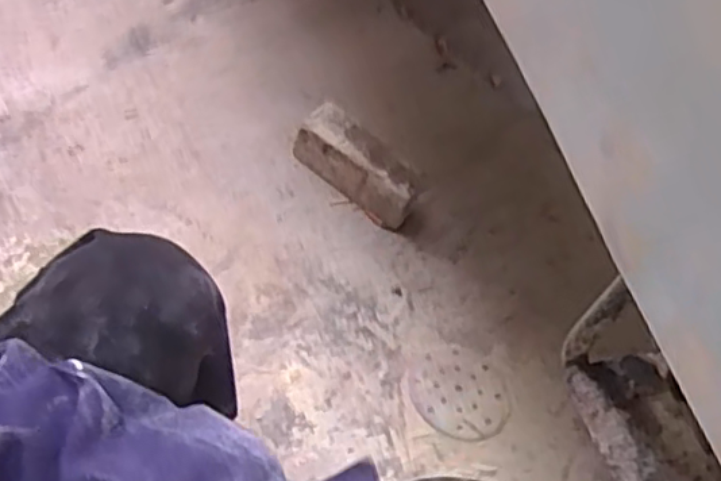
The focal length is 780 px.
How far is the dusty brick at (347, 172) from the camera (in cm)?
126.2
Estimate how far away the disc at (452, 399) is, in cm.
111.7
